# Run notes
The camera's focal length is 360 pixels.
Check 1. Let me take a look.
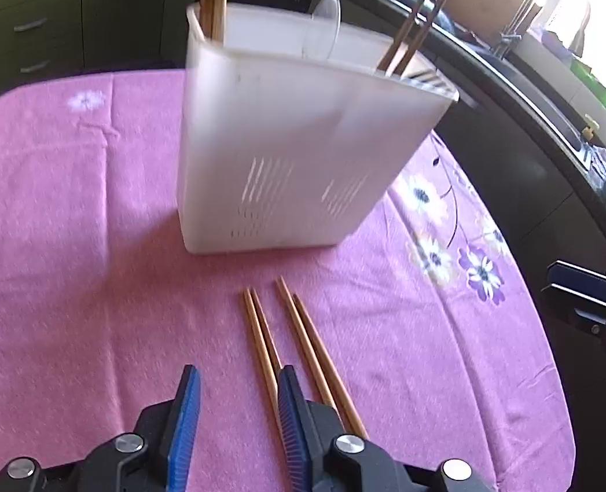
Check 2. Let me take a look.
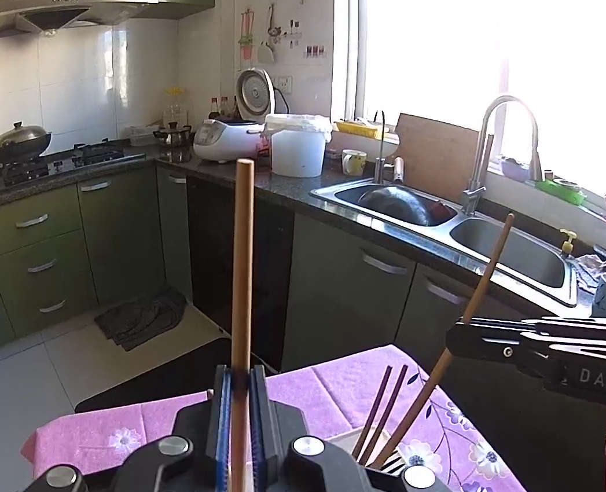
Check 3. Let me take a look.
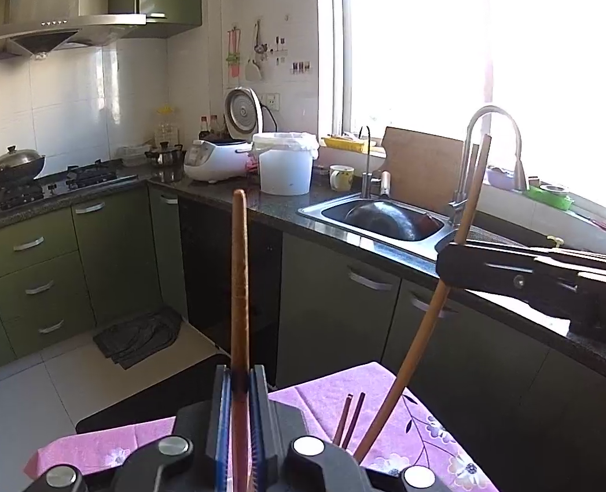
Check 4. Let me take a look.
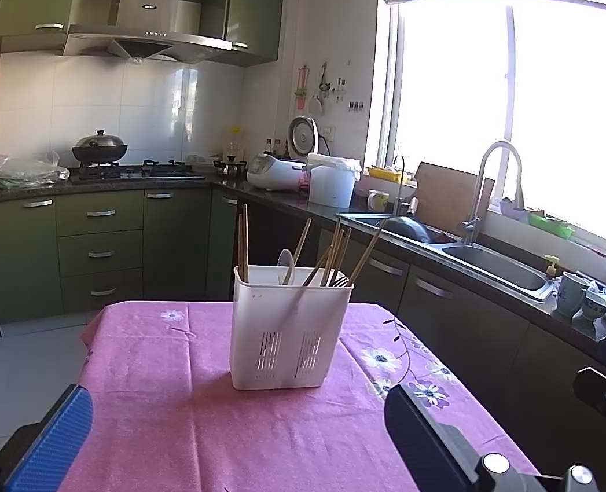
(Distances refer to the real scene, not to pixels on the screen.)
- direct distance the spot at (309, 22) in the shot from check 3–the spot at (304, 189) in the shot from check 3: 32.0 inches
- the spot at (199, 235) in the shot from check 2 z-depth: 57.3 inches
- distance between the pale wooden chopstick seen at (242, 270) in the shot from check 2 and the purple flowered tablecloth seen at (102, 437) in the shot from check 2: 15.8 inches
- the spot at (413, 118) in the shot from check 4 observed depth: 68.6 inches
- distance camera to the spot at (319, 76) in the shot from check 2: 59.0 inches
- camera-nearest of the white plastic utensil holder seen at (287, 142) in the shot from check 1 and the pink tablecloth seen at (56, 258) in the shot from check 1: The white plastic utensil holder
